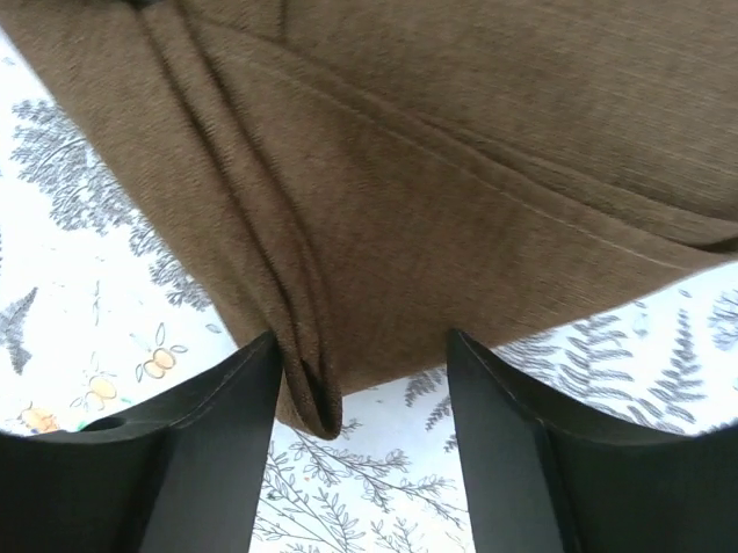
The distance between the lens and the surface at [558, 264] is 139 millimeters.
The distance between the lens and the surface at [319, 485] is 196 millimeters.
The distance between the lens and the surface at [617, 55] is 123 millimeters.
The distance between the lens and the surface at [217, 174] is 141 millimeters.
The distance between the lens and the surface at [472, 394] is 112 millimeters.
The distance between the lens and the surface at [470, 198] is 139 millimeters.
